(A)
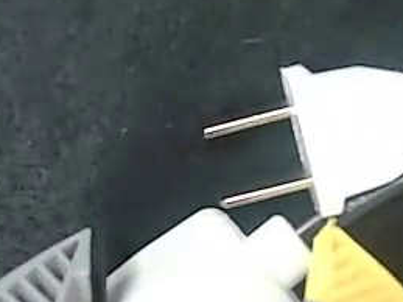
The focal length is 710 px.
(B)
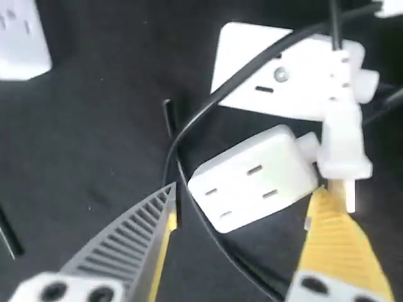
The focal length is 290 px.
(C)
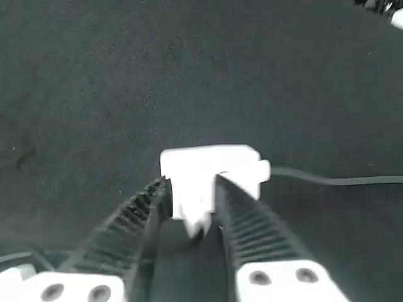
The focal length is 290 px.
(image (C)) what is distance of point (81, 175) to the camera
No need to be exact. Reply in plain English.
Its depth is about 8 inches.
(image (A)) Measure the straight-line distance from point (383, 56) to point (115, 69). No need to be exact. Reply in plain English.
About 2 inches apart.
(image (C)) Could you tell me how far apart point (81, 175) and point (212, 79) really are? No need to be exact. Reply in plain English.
I get 5 inches.
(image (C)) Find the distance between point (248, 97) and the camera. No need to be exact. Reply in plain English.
It's 9 inches away.
